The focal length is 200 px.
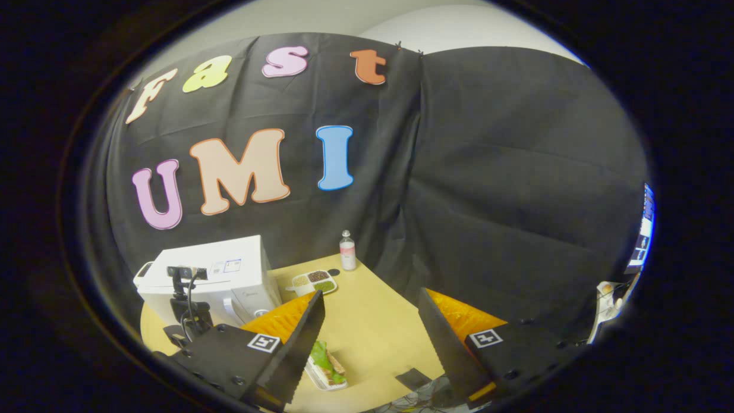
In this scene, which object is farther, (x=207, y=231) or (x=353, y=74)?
(x=353, y=74)

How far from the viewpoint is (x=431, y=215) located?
930mm

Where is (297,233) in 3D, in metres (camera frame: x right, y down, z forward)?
(-0.297, 0.129, 0.775)

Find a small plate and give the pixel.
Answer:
(314, 377)

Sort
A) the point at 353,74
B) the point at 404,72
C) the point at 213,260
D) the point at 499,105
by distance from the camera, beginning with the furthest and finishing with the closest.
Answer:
the point at 404,72, the point at 353,74, the point at 499,105, the point at 213,260

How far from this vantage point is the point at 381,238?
41.54 inches

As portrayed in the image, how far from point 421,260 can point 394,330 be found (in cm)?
67.8

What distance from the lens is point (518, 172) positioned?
0.546 metres

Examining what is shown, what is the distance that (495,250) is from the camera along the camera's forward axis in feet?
2.208

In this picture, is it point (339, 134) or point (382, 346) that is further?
point (339, 134)

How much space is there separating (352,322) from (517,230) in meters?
0.715

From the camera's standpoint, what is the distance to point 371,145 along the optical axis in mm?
828

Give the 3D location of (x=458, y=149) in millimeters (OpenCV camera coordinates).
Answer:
(403, -289, 748)

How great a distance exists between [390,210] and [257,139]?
741 millimetres

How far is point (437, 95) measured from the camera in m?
0.750

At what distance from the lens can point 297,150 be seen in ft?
2.194

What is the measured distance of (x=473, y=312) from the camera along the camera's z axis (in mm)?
89

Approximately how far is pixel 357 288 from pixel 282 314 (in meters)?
0.627
